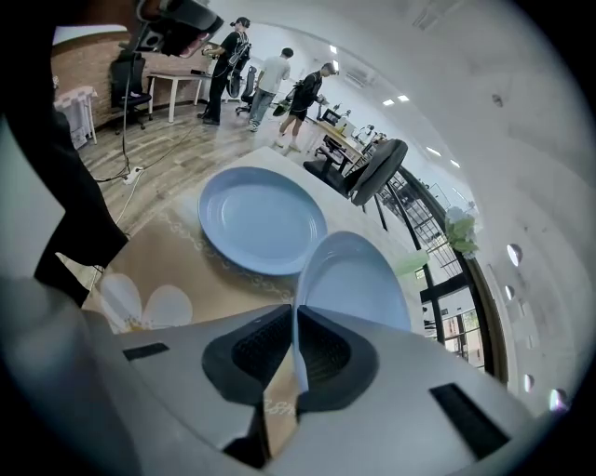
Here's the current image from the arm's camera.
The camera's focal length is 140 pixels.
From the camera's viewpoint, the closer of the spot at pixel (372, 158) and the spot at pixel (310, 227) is the spot at pixel (310, 227).
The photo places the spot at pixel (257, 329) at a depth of 7 cm.
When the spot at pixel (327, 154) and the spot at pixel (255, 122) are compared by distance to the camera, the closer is the spot at pixel (327, 154).
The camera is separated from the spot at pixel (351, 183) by 123 cm.
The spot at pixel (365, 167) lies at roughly 106 cm from the camera.
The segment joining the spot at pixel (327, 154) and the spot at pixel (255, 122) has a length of 252 cm.
